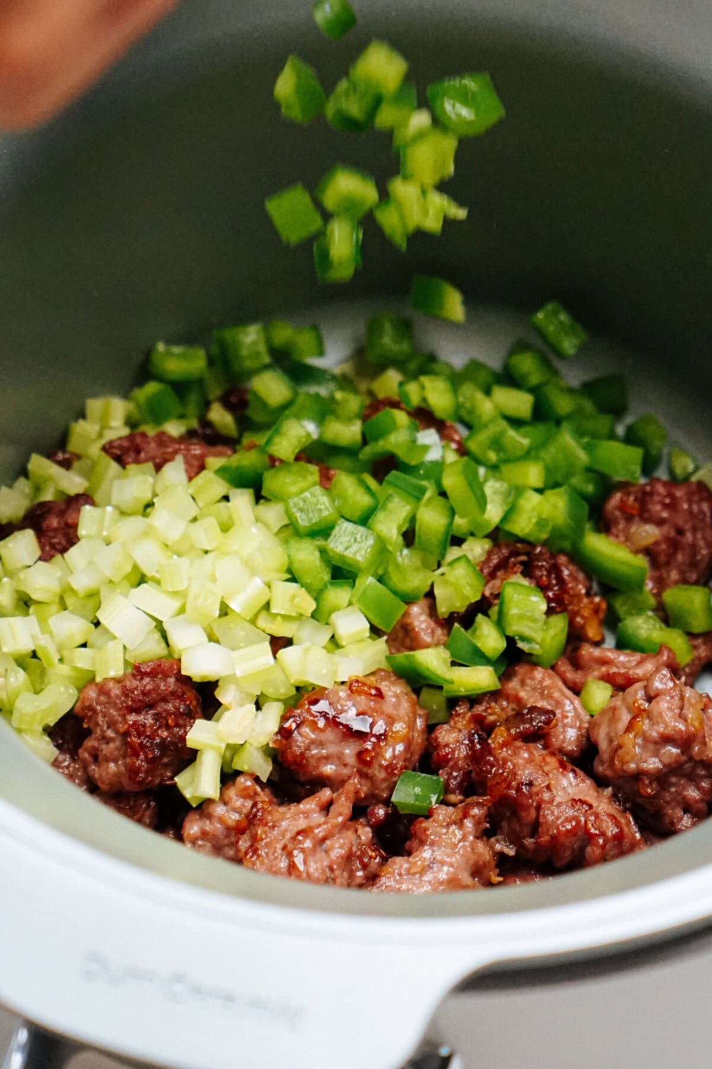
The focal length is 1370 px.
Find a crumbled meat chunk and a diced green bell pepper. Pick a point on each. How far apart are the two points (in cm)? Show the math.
Crumbled meat chunk: pixel (288, 835), depth ≈ 29.0 cm
Diced green bell pepper: pixel (465, 104), depth ≈ 31.4 cm
Gap in the image plane ≈ 16.7 cm
Depth gap = 31.4 - 29.0 = 2.4 cm
Distance = sqrt(gap in the image plane^2 + depth gap^2) = sqrt(16.7^2 + 2.4^2) = 16.9 cm
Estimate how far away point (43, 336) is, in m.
0.342
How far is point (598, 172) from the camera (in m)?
0.353
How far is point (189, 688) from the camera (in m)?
0.317
